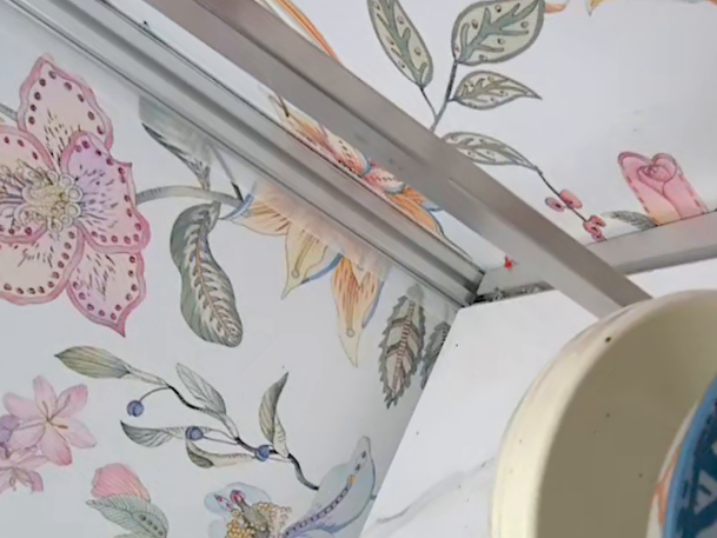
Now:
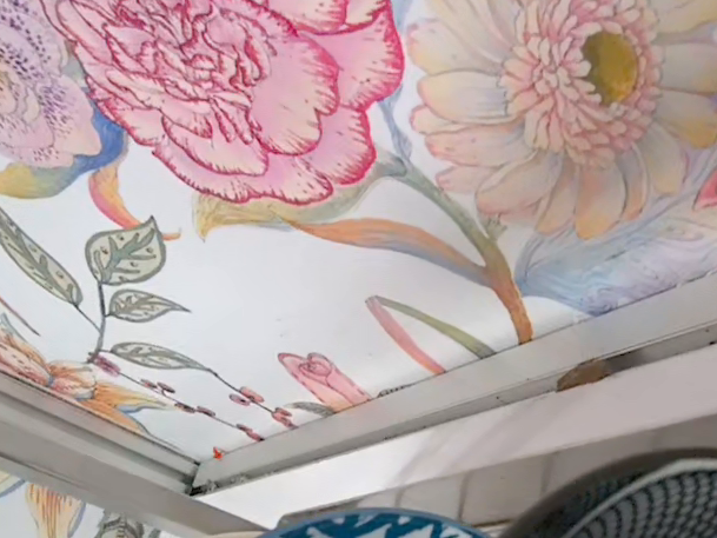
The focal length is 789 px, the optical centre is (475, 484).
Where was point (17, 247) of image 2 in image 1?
[385, 18]
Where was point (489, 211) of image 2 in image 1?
out of view
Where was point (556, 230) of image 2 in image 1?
out of view
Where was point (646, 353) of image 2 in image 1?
out of view
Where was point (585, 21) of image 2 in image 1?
out of view
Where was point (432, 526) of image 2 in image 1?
out of view
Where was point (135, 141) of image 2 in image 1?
out of view
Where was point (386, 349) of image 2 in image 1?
out of view
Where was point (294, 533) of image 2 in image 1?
out of view
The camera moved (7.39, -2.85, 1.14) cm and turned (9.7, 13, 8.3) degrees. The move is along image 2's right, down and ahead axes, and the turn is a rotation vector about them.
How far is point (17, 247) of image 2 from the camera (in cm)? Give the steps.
Match in image 1: (385, 18)
Lens distortion: small, but non-square pixels can throw off triangulation
Depth: about 44.2 cm
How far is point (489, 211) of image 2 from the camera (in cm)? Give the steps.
Match in image 1: out of view, so can't triangulate
Depth: about 31.1 cm
